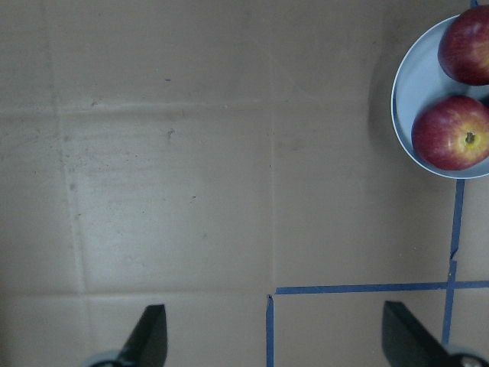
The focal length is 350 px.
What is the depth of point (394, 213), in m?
0.442
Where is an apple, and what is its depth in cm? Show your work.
Position in the image: (451, 130)
Opposite edges: (450, 96), (450, 170)
Apparent size = 170 - 96 = 74 px
Physical size ≈ 7.7 cm
Distance = focal length * physical size / apparent size = 350 * 7.7 / 74 = 36.4 cm
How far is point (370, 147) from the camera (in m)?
0.426
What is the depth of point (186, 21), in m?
0.396
